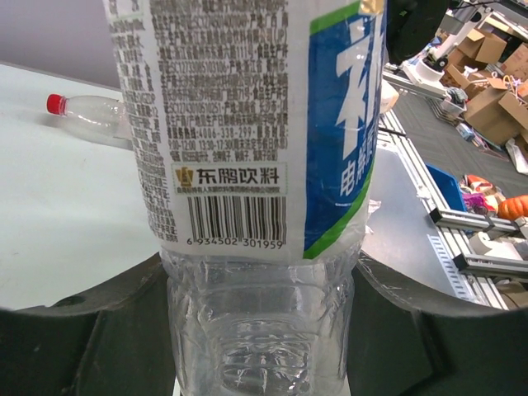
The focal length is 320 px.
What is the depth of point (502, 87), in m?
3.154
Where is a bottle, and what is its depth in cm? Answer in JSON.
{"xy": [252, 96], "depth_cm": 6.7}
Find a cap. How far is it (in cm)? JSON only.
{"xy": [55, 105], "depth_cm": 52.2}
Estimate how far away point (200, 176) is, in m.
0.074
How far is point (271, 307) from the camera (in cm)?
9.3
